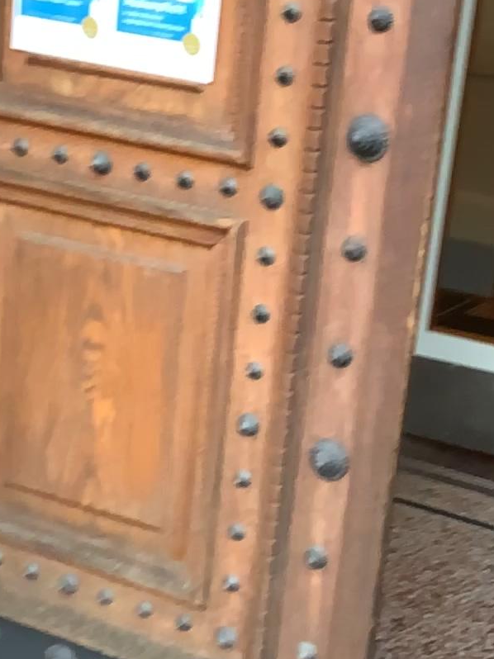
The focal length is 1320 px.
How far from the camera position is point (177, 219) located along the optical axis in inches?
93.8

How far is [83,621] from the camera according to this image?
2.63 metres

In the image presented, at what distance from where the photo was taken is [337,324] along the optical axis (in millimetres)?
2253

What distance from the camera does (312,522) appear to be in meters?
2.34

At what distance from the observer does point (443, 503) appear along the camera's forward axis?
4219mm

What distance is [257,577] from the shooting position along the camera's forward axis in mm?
2406

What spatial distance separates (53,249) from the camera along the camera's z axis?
99.9 inches

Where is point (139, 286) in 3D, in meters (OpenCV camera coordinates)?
(-0.20, -0.08, 2.46)

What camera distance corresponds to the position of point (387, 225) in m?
2.16

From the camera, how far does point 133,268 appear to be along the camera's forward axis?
2.45 m
